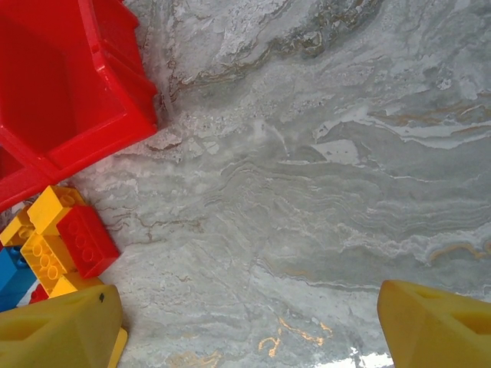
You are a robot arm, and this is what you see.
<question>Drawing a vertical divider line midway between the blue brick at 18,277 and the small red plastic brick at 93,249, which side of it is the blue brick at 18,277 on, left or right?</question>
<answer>Left.</answer>
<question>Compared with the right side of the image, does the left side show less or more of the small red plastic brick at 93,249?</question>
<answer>More.</answer>
